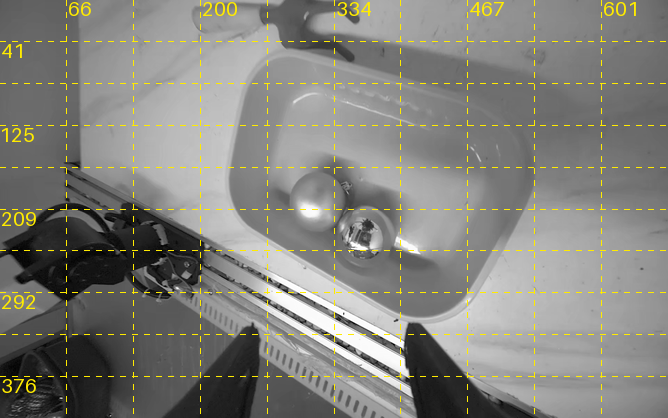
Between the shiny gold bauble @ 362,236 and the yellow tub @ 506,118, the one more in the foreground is the yellow tub.
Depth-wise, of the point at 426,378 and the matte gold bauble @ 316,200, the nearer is the point at 426,378.
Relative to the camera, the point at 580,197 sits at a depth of 19.3 cm.
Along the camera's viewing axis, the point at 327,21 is 25.5 cm out.
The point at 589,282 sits 19.7 cm from the camera.
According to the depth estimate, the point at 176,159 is 37.4 cm from the camera.
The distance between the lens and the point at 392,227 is 24.0 cm.
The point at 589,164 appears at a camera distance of 18.8 cm.
